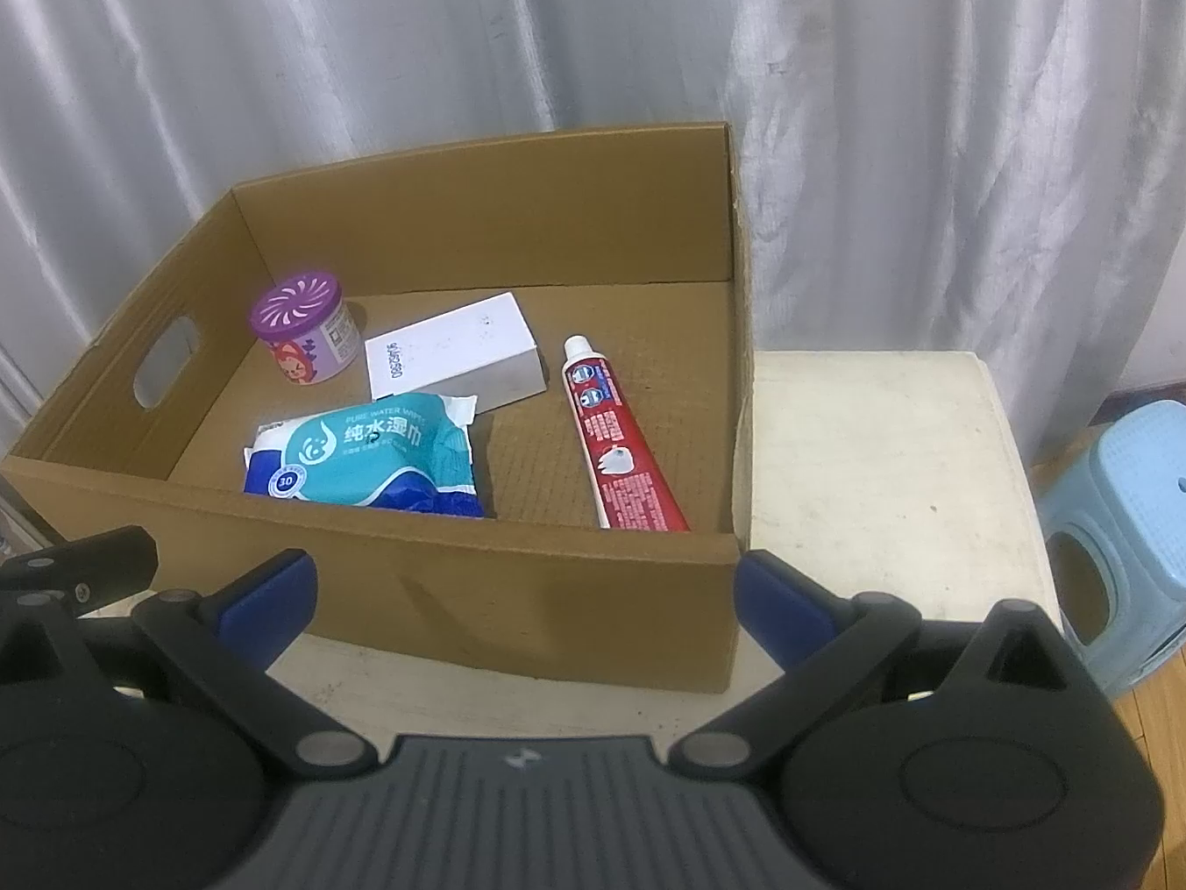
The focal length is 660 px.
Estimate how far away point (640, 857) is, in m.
0.043
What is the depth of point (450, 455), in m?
0.330
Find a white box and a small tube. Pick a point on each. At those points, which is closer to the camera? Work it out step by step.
White box: pixel (479, 347), depth: about 39.0 cm
Small tube: pixel (631, 489), depth: about 31.8 cm
Depths: 31.8 < 39.0
Closer to the camera: small tube
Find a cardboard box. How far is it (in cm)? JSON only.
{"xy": [611, 237], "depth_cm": 43.9}
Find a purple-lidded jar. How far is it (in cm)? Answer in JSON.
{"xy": [300, 319], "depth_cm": 43.5}
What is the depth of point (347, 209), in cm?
46.7
